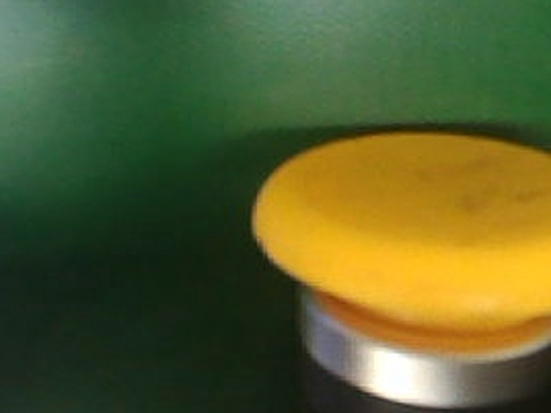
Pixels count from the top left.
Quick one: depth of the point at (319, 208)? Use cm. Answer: 10.4 centimetres
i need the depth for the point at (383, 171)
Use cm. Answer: 11.4 centimetres
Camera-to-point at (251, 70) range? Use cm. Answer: 12.1 centimetres
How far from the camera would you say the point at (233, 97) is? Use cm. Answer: 12.2 centimetres
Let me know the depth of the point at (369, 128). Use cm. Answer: 12.5 centimetres
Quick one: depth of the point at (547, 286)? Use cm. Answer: 9.7 centimetres
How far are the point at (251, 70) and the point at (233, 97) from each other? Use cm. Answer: 0.4 centimetres
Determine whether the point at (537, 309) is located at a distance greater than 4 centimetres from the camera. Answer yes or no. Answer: yes
